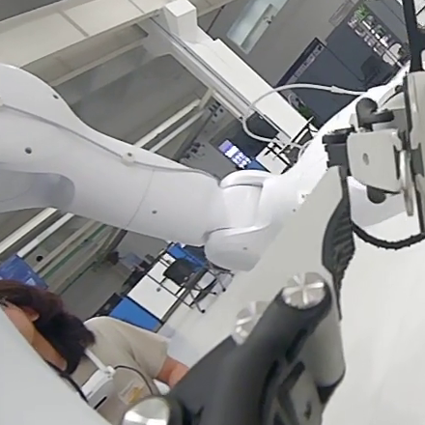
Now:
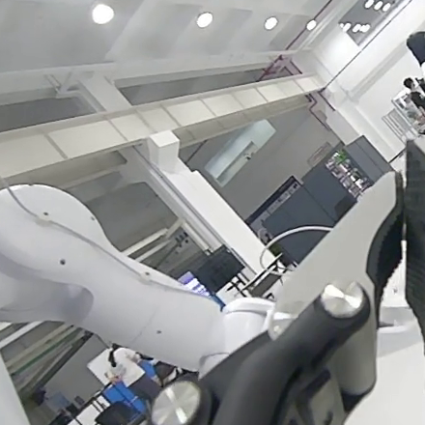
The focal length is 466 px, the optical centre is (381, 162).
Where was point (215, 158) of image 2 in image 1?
[236, 24]
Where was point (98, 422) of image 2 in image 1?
[166, 276]
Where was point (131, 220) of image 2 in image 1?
[165, 93]
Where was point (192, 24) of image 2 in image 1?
out of view
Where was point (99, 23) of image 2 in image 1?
out of view
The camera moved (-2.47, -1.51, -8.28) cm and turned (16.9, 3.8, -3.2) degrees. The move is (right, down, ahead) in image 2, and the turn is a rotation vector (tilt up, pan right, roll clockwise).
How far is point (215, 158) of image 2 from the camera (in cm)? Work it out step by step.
Match in image 1: (236, 24)
Lens distortion: small
Corrected for the turn = (236, 24) rotated by (-16.9, -3.8, 3.2) degrees = (213, 155)
Shift in y = 155 - 158 = -3 px, too small to triangulate
Depth ≈ 614.0 cm
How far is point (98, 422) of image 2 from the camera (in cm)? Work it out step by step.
Match in image 1: (166, 276)
Lens distortion: too large to triangulate
Depth ≈ 460.8 cm
